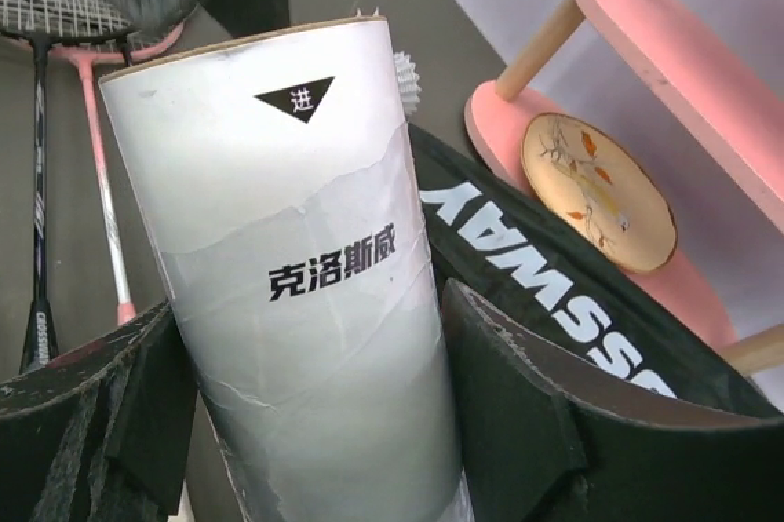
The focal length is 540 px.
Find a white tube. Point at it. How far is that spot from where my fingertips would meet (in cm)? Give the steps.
Where the fingertips would meet: at (329, 297), depth ≈ 14.9 cm
White tube: at (301, 302), depth ≈ 9.5 cm
Ahead = object depth - fingertip depth = 9.5 - 14.9 = -5.4 cm
Right of the fingertips ≈ -0.4 cm
Down from the fingertips ≈ -0.6 cm
Total distance = √(ahead² + right² + down²) = √((-5.4)² + (-0.4)² + (-0.6)²) = 5.4 cm
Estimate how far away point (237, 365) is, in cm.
10.1
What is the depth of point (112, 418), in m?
0.080
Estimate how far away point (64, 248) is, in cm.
34.3
